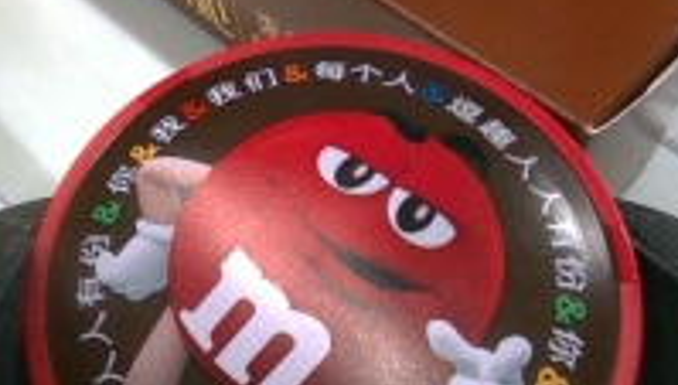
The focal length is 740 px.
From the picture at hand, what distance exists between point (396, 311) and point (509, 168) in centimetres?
2.2

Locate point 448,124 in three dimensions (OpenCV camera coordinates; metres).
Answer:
(0.013, -0.008, 0.089)

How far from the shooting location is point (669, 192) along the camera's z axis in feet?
0.547

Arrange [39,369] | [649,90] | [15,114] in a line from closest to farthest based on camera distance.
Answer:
[39,369], [649,90], [15,114]

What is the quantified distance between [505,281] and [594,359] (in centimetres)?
1.2

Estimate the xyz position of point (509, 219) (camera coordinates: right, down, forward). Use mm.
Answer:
(19, 3, 83)

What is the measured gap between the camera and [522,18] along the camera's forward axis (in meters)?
0.122

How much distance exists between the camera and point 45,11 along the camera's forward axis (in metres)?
0.202

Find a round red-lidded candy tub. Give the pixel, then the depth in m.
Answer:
[332,318], 0.077 m

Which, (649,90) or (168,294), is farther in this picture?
(649,90)

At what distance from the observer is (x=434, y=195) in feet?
0.276

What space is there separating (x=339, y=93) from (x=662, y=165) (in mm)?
107

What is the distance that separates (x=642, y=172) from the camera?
169 millimetres

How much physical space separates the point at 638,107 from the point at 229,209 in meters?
0.070

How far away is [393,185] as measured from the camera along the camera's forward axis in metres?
0.084

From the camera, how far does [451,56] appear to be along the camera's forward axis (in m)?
0.094

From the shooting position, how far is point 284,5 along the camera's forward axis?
150 mm
